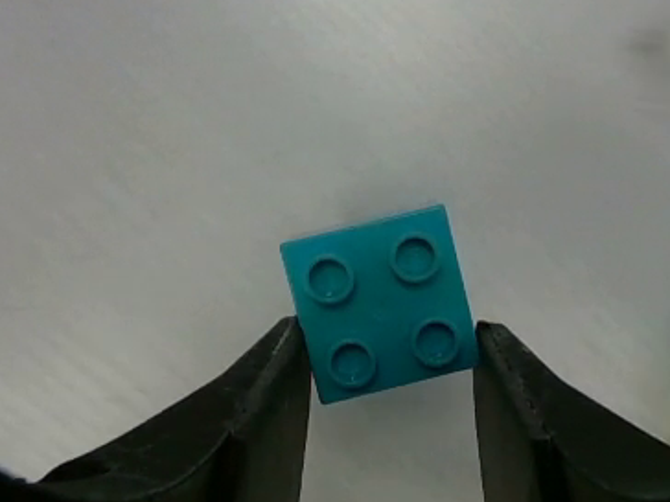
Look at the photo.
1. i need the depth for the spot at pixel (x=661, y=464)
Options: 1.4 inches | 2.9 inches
2.9 inches
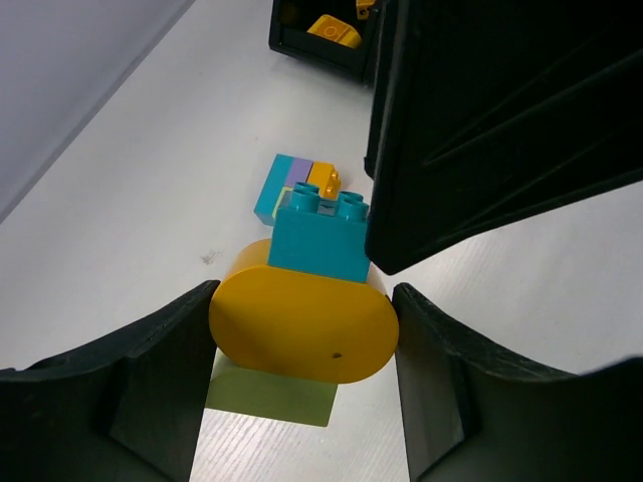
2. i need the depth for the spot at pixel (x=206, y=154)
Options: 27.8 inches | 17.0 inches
17.0 inches
